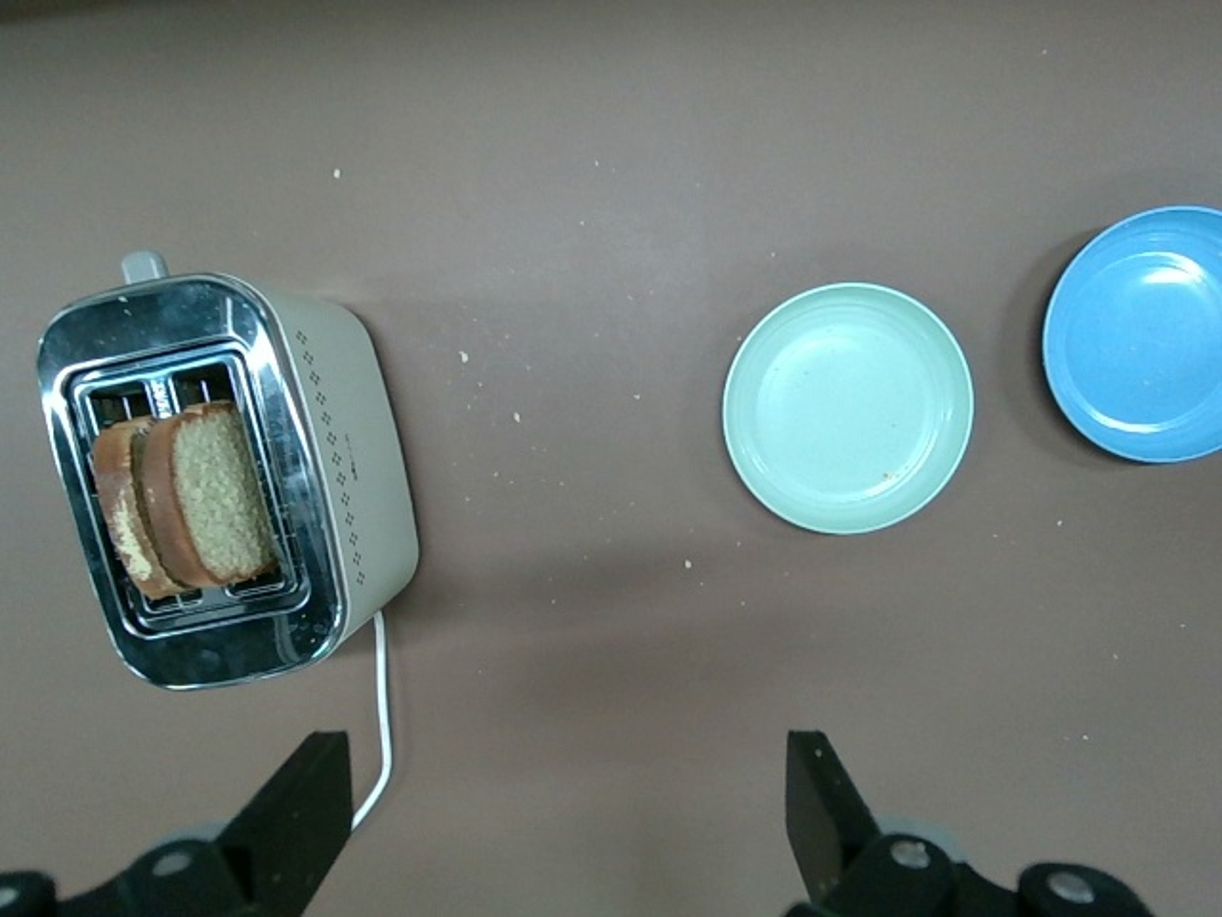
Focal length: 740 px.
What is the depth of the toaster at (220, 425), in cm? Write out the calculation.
True span ~ 24.5 cm
Edge pixels: (175, 276), (294, 669)
Apparent span = sqrt((294 - 175)**2 + (669 - 276)**2) = 411 px
Depth = focal length * true span / apparent span = 740 * 24.5 / 411 = 44.1 cm
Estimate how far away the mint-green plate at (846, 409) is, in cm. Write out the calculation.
True span ~ 19.9 cm
Edge pixels: (759, 498), (937, 319)
Apparent span = sqrt((937 - 759)**2 + (498 - 319)**2) = 252 px
Depth = focal length * true span / apparent span = 740 * 19.9 / 252 = 58.4 cm
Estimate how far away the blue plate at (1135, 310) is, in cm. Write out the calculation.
True span ~ 18.7 cm
Edge pixels: (1132, 218), (1132, 457)
Apparent span = 457 - 218 = 239 px
Depth = focal length * true span / apparent span = 740 * 18.7 / 239 = 57.9 cm
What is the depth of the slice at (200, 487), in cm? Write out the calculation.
True span ~ 10.0 cm
Edge pixels: (180, 412), (225, 582)
Apparent span = sqrt((225 - 180)**2 + (582 - 412)**2) = 176 px
Depth = focal length * true span / apparent span = 740 * 10.0 / 176 = 42.0 cm
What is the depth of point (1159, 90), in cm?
57.4
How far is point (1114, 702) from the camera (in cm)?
63.4
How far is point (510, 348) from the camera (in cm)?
60.8
